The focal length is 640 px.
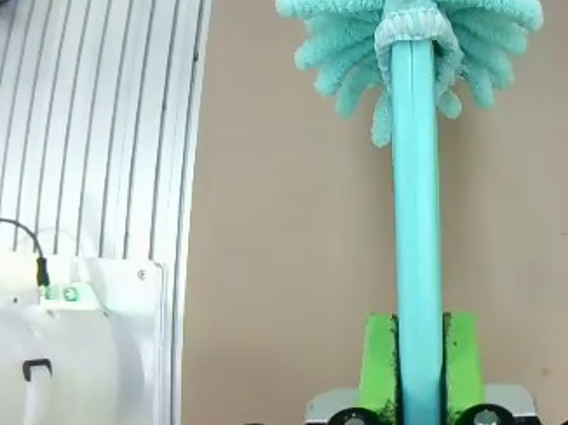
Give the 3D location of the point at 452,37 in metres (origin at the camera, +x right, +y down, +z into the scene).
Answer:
(0.037, -0.039, 0.133)

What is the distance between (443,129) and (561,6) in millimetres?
130

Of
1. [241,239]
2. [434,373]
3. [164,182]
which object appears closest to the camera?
[434,373]

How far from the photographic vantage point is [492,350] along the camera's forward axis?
41.1 centimetres

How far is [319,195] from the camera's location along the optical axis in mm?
470

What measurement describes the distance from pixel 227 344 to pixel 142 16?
388 mm

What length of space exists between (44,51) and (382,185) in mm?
482

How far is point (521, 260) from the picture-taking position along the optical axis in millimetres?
410

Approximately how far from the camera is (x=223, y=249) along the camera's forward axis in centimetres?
49.4

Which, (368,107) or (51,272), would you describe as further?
(51,272)

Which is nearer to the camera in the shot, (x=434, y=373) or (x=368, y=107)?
(x=434, y=373)

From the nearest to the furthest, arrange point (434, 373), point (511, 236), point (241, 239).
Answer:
1. point (434, 373)
2. point (511, 236)
3. point (241, 239)

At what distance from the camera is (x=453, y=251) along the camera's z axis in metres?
0.428

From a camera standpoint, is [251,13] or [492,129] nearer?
[492,129]

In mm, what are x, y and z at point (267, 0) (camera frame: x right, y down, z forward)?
(-17, -173, 505)

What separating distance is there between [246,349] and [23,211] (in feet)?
1.267

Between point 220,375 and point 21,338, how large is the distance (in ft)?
0.514

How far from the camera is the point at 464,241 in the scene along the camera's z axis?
427 mm

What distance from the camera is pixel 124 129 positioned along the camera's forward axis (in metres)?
0.683

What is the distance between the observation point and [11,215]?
28.68 inches

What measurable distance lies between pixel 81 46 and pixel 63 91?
0.056 meters

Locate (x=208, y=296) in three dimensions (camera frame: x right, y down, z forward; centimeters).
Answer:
(-6.0, 6.6, 49.4)

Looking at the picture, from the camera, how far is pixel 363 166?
46.0 centimetres
